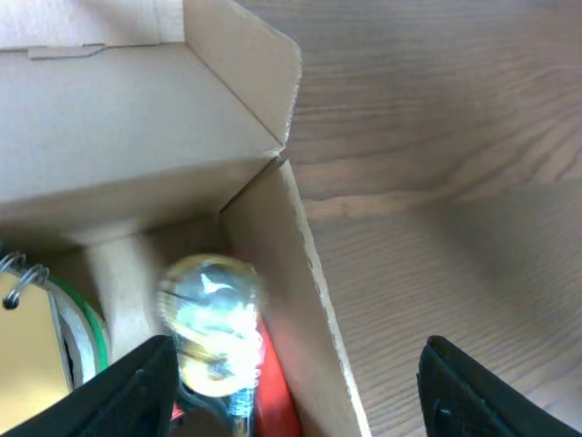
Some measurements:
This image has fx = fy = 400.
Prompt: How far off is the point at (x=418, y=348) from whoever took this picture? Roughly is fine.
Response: It's about 28 cm away.

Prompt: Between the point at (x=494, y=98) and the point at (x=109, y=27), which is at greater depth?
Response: The point at (x=494, y=98) is further away.

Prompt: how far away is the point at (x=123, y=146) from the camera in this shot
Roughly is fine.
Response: 14 cm from the camera.

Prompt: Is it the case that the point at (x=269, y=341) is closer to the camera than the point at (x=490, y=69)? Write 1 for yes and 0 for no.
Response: 1

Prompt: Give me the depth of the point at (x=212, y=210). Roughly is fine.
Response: 22 cm or so.

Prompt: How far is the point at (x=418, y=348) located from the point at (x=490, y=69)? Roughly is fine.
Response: ~27 cm

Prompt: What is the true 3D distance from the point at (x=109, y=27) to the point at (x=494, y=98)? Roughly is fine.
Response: ~32 cm

